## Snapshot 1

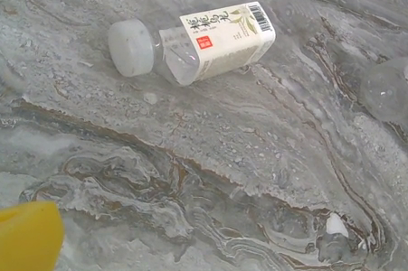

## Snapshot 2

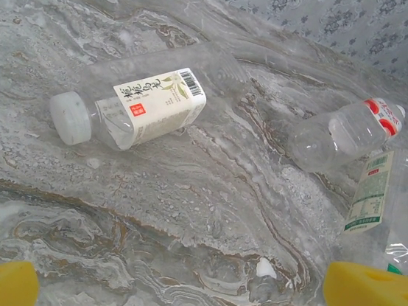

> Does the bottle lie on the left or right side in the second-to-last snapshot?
Right.
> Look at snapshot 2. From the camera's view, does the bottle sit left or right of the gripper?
Left.
